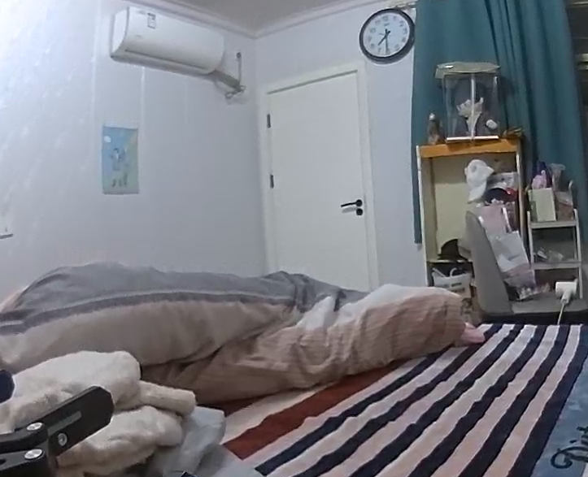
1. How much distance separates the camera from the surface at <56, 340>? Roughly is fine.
27 in.
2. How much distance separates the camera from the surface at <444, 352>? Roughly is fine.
47 in.
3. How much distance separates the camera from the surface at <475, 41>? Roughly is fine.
119 in.
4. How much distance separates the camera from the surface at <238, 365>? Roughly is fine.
38 in.
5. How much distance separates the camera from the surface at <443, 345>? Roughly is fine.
46 in.
